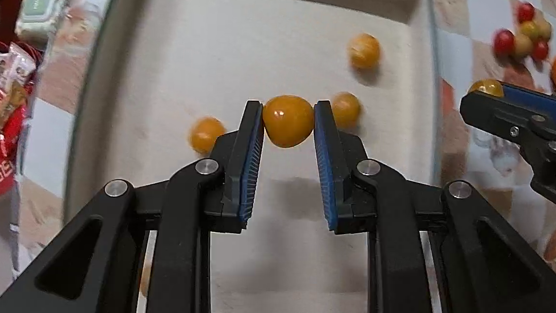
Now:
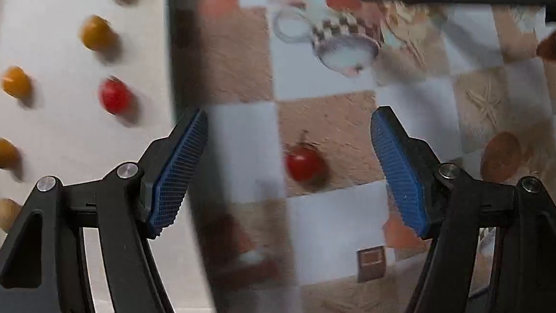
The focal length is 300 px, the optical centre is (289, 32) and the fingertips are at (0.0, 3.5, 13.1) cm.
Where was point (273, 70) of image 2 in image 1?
[466, 167]
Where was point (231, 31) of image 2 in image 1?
[447, 130]
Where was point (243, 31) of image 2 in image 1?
[454, 132]
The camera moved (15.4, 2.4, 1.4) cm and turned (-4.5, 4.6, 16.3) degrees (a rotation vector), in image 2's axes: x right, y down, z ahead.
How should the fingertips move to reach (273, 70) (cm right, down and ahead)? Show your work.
Same point in image 1: (466, 167)
Lens distortion: too large to triangulate
Depth by eye ≈ 19.1 cm
Right of the camera = (x − centre x) × depth / focal length = (273 − 289) × 19.1 / 300 = -1.0 cm
Down from the camera = (y − centre y) × depth / focal length = (70 − 32) × 19.1 / 300 = 2.4 cm
From the fingertips = (right, down, depth) − fingertips = (-1.0, 2.4, 19.1) − (0.0, 3.5, 13.1) = (-1.0, -1.1, 6.0) cm
Would closing now pinch that exact spot? no
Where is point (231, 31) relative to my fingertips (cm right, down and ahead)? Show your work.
Same point in image 1: (447, 130)
Lens distortion: too large to triangulate
Depth by eye ≈ 19.5 cm
Right of the camera = (x − centre x) × depth / focal length = (231 − 289) × 19.5 / 300 = -3.8 cm
Down from the camera = (y − centre y) × depth / focal length = (31 − 32) × 19.5 / 300 = -0.1 cm
From the fingertips = (right, down, depth) − fingertips = (-3.8, -0.1, 19.5) − (0.0, 3.5, 13.1) = (-3.8, -3.6, 6.4) cm
Would closing now pinch that exact spot? no
